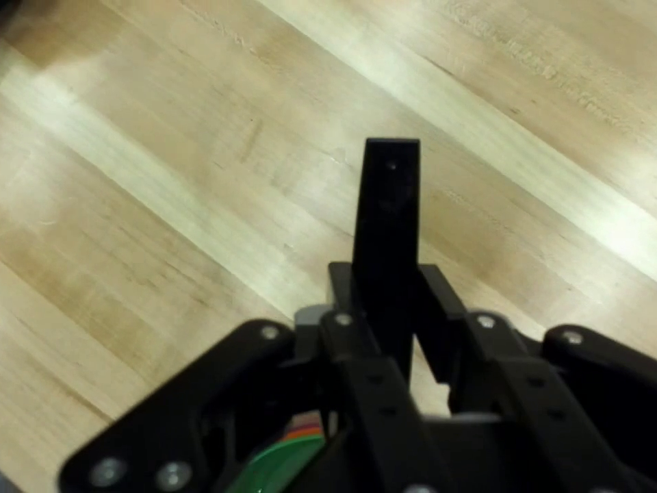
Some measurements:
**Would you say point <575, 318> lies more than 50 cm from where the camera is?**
No.

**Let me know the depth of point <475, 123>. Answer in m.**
The camera is 0.282 m from point <475, 123>.

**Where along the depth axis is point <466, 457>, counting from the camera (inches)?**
3.4 in.

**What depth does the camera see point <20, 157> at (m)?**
Point <20, 157> sits about 0.300 m away.

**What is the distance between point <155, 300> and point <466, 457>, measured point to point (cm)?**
Roughly 24.1 cm.

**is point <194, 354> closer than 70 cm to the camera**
Yes.

